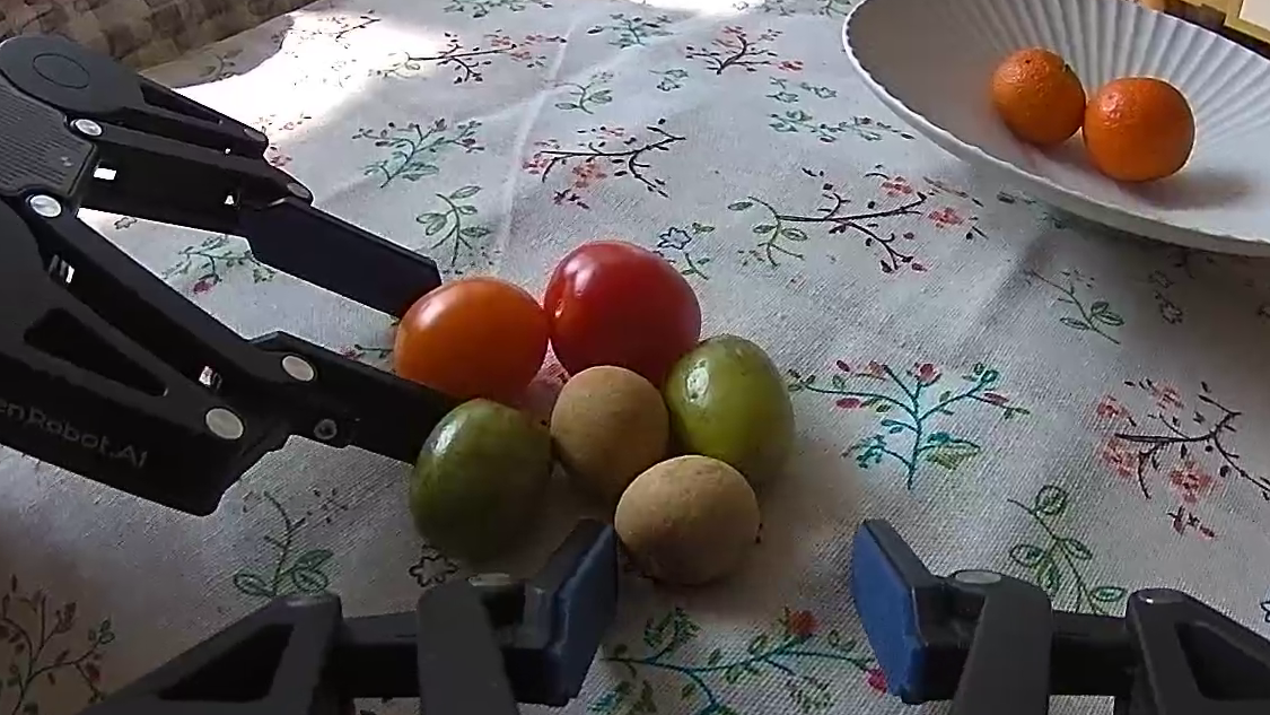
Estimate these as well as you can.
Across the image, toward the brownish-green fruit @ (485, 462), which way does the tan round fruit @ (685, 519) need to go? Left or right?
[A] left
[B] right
[A] left
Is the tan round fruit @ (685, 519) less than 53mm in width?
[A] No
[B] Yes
[B] Yes
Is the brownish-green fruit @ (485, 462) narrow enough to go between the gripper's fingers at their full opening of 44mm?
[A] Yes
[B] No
[A] Yes
